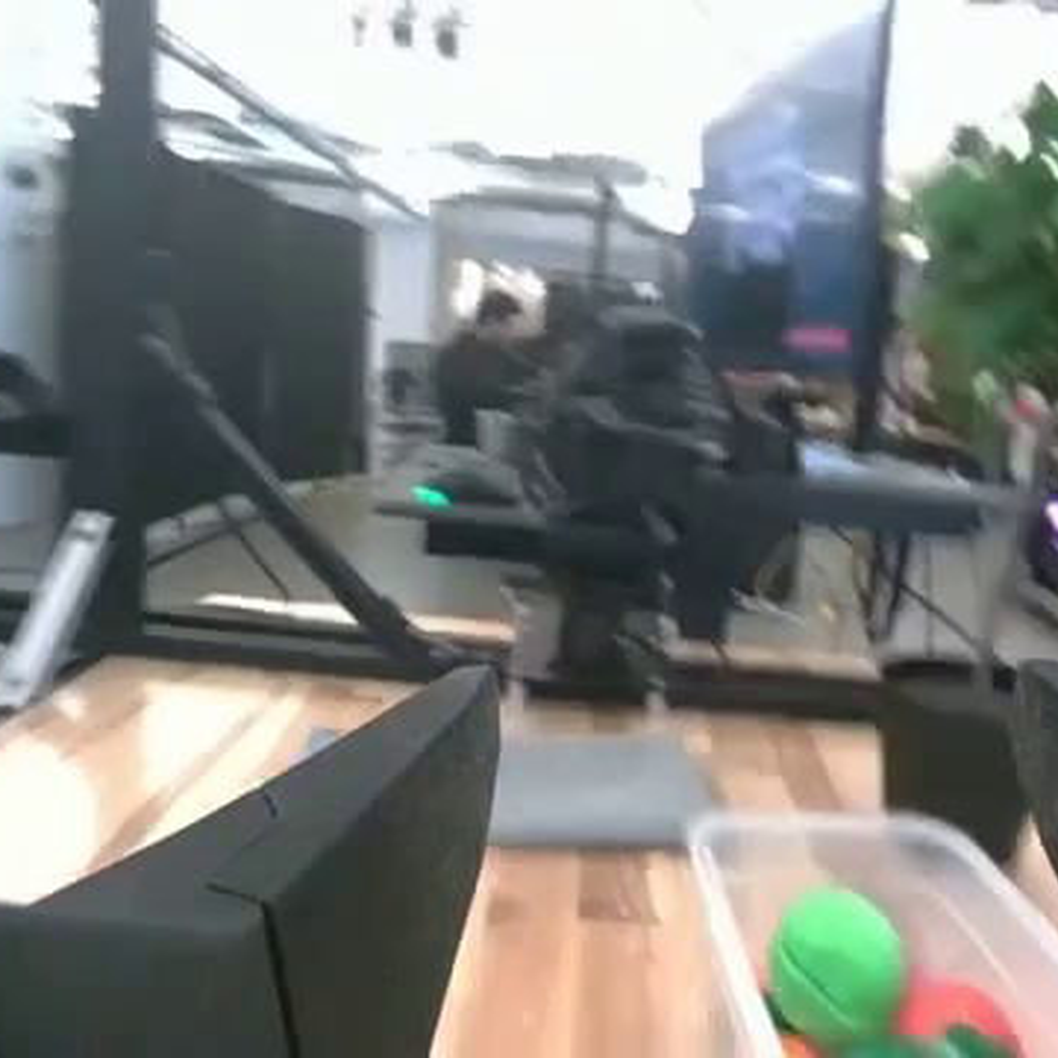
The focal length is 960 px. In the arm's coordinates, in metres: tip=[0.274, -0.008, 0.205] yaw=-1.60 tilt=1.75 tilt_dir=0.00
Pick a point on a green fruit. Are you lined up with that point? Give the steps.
Green fruit: at (836, 950)
Spot straight below the gripper: below the image
Error right in the image ≈ 0.074 m
Error up in the image ≈ 0.199 m
Image right, in the arm's axes = (cos(yaw), sin(yaw)) = (cos(-1.60), sin(-1.60)) = (-0.029, -1.000)
Image up, in the arm's axes = (-sin(yaw), cos(yaw)) = (1.000, -0.029)
Move = error right × image right + error up × image up = 0.074 × (-0.029, -1.000) + 0.199 × (1.000, -0.029) = (0.197, -0.080) m
Target = tip + move = (0.274, -0.008) + (0.197, -0.080) = (0.471, -0.088) m
Length of the move = √(0.197² + (-0.080)²) = 0.213 m
Lined up (within 0.02 m)? 0.213 ≥ 0.02, so no
